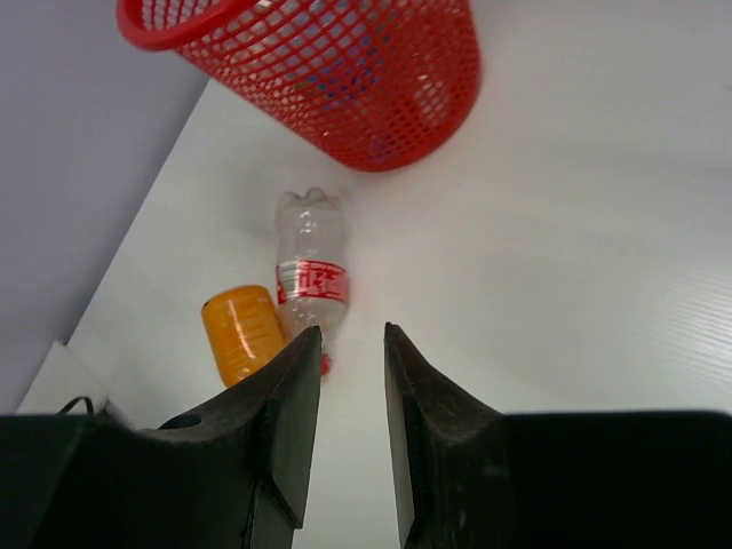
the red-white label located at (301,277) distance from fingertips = 21.9 centimeters
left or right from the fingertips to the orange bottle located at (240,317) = left
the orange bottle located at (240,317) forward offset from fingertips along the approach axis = 13.7 centimeters
